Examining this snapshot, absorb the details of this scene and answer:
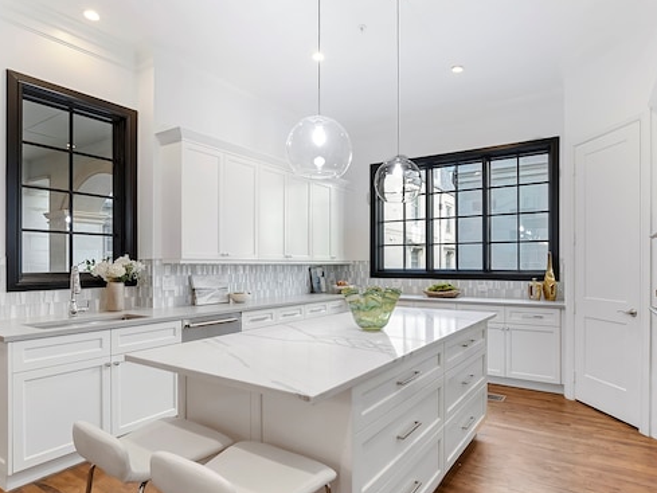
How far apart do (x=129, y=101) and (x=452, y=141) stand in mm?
3469

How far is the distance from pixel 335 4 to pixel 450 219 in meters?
2.97

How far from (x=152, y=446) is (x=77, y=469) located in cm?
152

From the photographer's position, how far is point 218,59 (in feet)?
13.1

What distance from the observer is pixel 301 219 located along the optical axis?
5051mm

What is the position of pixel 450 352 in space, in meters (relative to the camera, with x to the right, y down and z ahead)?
(0.69, 0.60, 2.32)

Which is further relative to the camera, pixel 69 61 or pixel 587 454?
pixel 69 61

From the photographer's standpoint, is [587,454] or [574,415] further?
[574,415]

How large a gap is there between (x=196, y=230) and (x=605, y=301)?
352cm

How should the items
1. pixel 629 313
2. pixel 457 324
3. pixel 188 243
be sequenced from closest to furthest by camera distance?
pixel 457 324
pixel 629 313
pixel 188 243

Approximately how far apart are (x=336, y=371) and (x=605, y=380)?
2.92m

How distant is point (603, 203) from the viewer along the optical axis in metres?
3.32

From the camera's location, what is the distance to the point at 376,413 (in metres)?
1.60

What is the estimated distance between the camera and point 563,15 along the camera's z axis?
9.87 feet

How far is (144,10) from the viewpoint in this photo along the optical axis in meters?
3.27

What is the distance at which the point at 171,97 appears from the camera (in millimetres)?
3970

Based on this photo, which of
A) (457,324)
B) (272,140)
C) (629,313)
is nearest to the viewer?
(457,324)

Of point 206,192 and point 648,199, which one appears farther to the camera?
point 206,192

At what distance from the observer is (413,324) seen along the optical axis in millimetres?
2601

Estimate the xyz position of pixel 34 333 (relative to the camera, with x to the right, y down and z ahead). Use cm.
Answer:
(-167, 50, 258)

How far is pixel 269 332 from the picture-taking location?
244cm

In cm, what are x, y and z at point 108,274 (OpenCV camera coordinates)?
(-170, 23, 347)

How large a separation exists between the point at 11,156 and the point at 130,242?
3.39 ft
